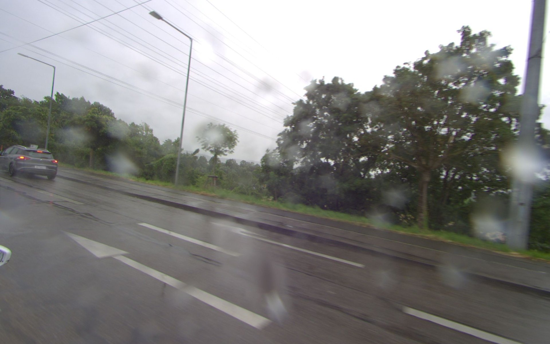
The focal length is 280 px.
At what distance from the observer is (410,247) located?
7.89m

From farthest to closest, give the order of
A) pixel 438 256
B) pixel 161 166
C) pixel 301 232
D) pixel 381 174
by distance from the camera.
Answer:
pixel 381 174 > pixel 161 166 > pixel 301 232 > pixel 438 256

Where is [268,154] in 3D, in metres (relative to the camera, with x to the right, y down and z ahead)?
(-0.51, -1.55, 17.77)

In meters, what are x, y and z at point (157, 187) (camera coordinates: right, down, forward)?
(-6.80, 0.40, 16.22)

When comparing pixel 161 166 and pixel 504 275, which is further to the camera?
pixel 161 166

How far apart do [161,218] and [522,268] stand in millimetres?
9624

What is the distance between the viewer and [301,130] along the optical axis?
1716cm

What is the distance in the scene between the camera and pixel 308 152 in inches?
852

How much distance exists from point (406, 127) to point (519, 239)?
5.10m

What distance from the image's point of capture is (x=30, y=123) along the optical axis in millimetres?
26973

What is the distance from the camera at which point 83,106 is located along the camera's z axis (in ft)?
193

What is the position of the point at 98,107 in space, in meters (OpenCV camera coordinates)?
(-41.16, -16.02, 65.33)

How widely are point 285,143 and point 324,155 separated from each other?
14.2 feet

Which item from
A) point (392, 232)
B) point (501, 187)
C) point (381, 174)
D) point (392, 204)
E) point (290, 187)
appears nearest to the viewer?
point (392, 232)

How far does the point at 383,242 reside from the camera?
316 inches

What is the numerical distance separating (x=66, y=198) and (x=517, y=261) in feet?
45.0

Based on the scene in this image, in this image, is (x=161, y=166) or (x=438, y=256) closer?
(x=438, y=256)

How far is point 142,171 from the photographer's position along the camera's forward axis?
929 inches

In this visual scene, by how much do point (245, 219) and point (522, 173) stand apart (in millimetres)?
8585

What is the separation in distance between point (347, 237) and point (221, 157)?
33.0 ft

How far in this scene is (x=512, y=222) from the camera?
8.58 meters

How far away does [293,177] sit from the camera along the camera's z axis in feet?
66.1

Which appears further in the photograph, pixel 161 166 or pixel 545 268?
pixel 161 166
